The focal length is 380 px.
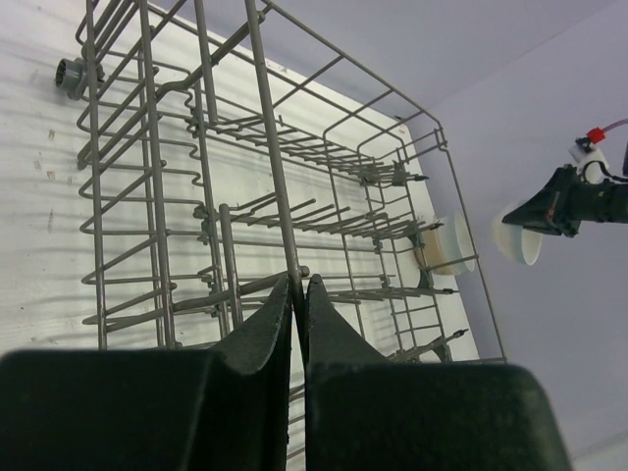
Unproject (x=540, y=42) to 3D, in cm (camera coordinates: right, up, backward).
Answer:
(46.1, 41.1, -79.3)

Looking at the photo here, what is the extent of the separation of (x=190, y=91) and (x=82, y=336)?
28.5 centimetres

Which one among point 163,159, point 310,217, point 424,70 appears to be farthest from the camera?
point 424,70

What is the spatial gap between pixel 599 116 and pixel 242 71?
701 millimetres

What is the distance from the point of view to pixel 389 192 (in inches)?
29.33

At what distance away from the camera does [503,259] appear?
867 millimetres

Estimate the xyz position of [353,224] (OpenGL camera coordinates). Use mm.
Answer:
(53, 23, -607)

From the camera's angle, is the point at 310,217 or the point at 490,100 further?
the point at 490,100

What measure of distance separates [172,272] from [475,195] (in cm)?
75.7

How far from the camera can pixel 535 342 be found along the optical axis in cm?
83.1

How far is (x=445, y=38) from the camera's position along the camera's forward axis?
0.679 m

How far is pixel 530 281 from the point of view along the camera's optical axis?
2.742 feet

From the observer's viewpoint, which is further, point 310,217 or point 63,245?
point 310,217

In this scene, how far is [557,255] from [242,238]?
2.292 feet

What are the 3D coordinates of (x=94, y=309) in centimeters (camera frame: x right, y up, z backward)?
(-17.8, -5.6, -29.9)

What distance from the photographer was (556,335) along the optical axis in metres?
0.806

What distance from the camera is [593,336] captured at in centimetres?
76.7

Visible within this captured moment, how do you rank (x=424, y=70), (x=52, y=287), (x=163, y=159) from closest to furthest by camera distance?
1. (x=52, y=287)
2. (x=163, y=159)
3. (x=424, y=70)

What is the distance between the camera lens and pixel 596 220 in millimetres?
538

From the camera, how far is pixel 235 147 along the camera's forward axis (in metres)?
0.464

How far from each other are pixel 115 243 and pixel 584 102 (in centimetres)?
88.1

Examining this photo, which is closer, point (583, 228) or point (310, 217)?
point (310, 217)

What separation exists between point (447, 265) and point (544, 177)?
316 mm
